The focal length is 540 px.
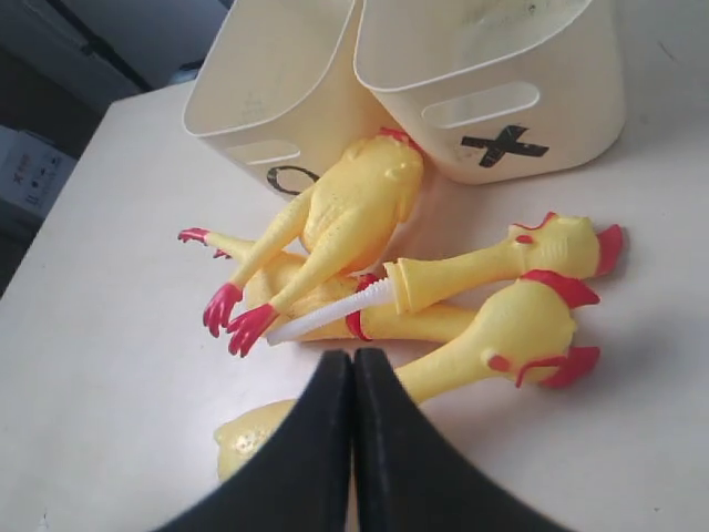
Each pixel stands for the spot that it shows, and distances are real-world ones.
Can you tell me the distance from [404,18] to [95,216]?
597 millimetres

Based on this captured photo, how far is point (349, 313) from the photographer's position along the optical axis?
0.39 meters

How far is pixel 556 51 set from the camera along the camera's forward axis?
1.075 feet

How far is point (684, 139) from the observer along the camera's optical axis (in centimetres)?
40.1

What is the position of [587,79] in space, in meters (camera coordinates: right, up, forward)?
(0.154, 0.107, 0.360)

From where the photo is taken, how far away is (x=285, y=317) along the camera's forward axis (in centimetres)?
42.6

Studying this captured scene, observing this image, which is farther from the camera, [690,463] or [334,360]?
[690,463]

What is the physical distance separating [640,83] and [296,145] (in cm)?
28.8

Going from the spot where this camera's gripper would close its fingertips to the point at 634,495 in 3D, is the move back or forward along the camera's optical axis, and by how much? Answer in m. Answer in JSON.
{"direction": "forward", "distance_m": 0.191}

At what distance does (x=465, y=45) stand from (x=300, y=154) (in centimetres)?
22.4

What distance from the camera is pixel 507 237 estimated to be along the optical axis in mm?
399

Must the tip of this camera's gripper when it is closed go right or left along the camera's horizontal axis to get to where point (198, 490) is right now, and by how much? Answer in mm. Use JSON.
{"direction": "left", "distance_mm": 137}

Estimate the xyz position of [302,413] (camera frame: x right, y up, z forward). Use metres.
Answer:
(-0.008, -0.027, 0.088)

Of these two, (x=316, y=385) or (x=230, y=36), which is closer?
(x=316, y=385)

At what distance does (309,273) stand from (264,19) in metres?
0.38

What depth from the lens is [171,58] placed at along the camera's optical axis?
4.397 ft

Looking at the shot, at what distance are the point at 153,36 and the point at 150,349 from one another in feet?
3.06

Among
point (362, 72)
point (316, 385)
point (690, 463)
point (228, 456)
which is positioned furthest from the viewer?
point (362, 72)

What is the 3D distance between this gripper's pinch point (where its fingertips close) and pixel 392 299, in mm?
268

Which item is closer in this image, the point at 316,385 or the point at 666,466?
the point at 316,385

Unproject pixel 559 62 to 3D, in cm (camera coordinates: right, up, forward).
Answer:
(12.7, 11.0, 33.6)

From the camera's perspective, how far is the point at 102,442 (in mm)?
586

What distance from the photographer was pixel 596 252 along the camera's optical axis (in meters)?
0.37

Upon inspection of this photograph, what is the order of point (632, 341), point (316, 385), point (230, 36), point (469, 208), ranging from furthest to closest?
point (230, 36)
point (469, 208)
point (632, 341)
point (316, 385)

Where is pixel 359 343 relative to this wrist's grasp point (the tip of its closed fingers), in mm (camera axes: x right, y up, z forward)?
(4, -51, 342)

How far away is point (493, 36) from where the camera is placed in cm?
56.0

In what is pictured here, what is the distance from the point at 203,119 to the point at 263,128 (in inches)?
5.00
